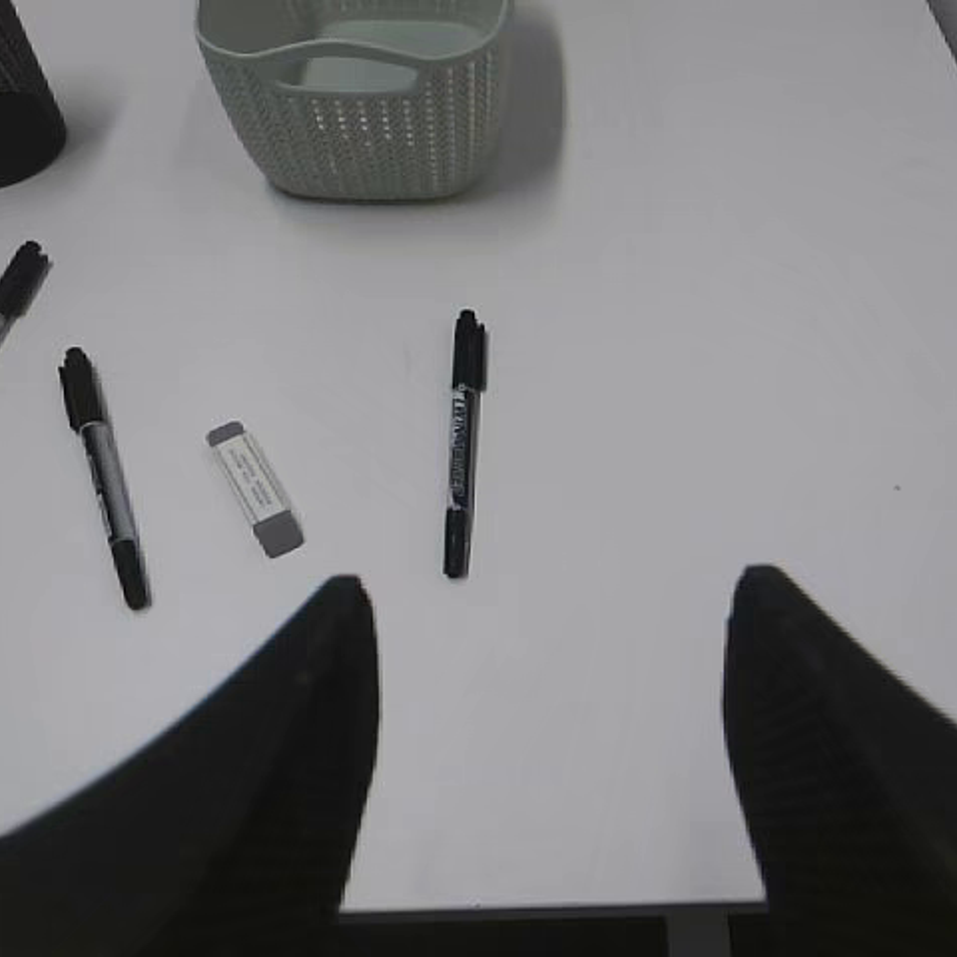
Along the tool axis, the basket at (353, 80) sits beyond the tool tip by 39.6 cm.
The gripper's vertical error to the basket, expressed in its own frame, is 3.6 cm up.
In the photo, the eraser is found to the left of the gripper.
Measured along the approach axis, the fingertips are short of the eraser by 24.8 cm.
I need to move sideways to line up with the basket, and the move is 8.8 cm to the left.
